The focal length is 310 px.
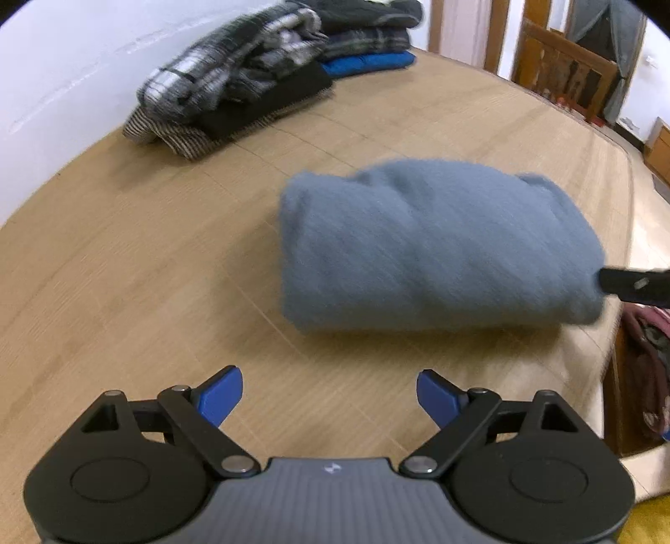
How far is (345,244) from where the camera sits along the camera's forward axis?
0.191m

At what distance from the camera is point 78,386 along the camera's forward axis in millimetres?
196

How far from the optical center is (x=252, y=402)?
0.659ft

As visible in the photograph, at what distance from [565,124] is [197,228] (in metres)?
0.701

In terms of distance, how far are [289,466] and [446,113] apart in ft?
1.625

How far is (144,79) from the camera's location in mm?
459

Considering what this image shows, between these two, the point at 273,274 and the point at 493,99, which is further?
the point at 493,99

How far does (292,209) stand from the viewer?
208 mm

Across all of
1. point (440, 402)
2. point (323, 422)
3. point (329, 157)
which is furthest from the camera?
point (329, 157)

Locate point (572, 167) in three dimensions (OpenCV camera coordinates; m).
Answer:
(0.382, -0.199, 0.356)

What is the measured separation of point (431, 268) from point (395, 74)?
1.692 feet

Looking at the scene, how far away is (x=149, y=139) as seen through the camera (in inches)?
14.99

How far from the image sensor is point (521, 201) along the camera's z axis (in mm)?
197

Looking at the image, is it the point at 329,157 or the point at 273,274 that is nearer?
the point at 273,274

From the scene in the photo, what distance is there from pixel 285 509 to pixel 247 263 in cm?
23.3

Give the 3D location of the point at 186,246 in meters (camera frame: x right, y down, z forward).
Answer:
(-0.136, -0.044, 0.269)

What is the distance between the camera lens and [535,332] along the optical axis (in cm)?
22.3

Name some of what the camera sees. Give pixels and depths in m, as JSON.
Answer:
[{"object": "folded piles", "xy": [235, 96], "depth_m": 0.318}]
